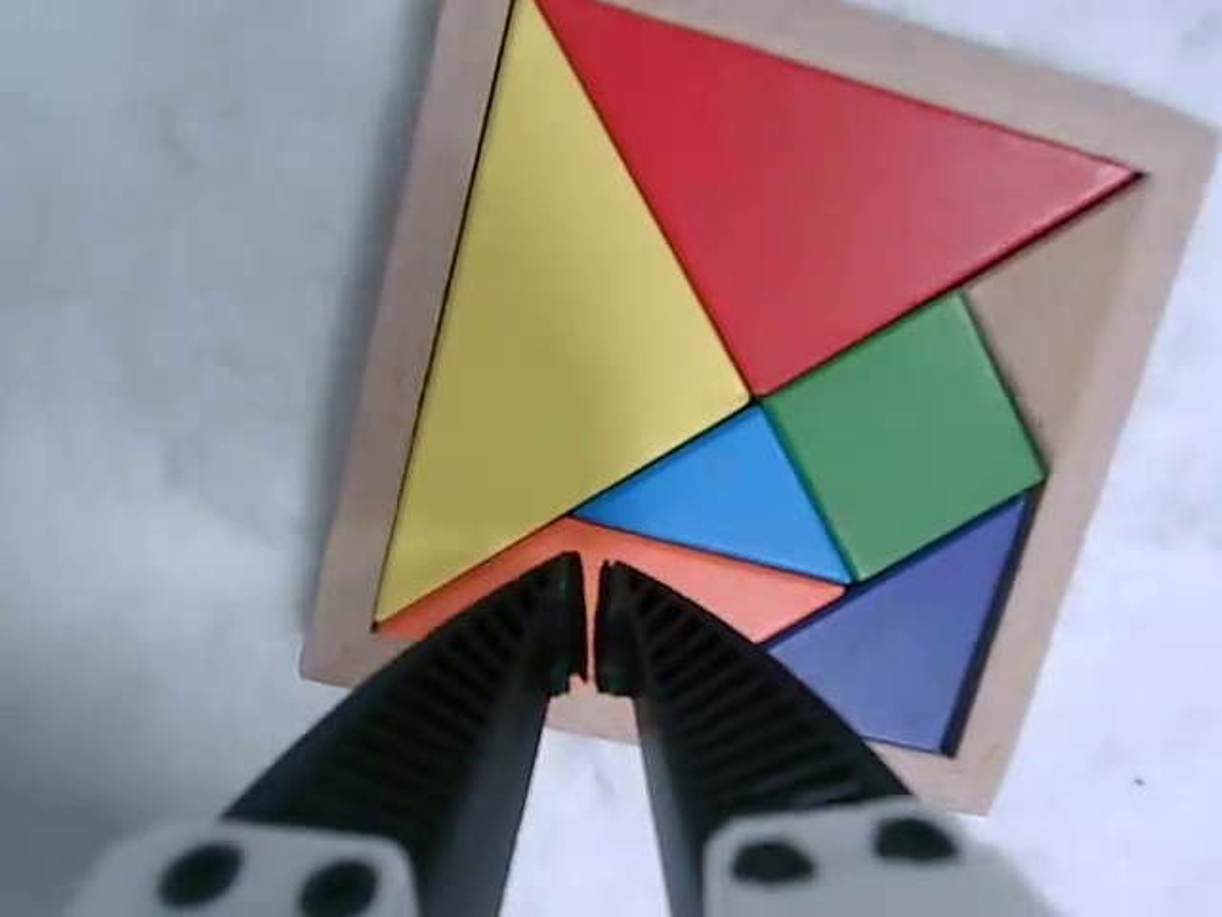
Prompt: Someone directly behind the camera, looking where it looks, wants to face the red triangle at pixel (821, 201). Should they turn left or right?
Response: Right

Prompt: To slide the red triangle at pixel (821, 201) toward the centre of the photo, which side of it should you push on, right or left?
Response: Right

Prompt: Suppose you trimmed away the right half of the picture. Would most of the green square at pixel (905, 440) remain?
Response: No

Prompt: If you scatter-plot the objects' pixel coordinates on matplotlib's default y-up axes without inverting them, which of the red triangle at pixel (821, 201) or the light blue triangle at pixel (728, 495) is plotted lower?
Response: The red triangle

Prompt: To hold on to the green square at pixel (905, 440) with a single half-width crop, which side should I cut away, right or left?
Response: Left

